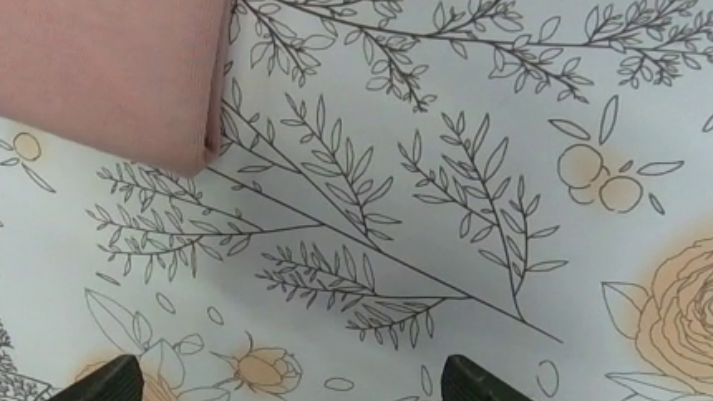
> how far away is the wrinkled pink cloth @ (57, 5) from the camera in this shot
Give it in cm. Roughly is fine.
16 centimeters
> Which way is the floral cloth @ (524, 108), left or right of the gripper jaws?
Right
> The wrinkled pink cloth @ (57, 5): left or right of the hand?
Left
